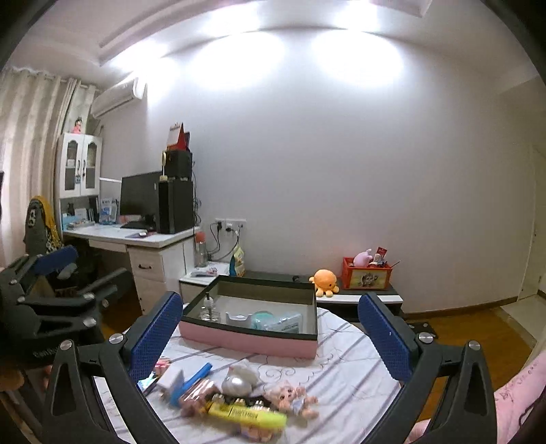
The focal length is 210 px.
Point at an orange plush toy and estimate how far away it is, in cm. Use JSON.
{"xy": [325, 280], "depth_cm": 120.5}
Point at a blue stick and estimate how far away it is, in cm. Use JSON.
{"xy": [191, 381], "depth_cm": 24.9}
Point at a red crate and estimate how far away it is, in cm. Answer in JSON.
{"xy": [367, 277], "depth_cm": 123.1}
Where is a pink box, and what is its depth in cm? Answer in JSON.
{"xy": [252, 338], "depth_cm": 34.8}
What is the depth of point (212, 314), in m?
0.45
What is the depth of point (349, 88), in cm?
120.8
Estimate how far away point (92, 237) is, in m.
1.22
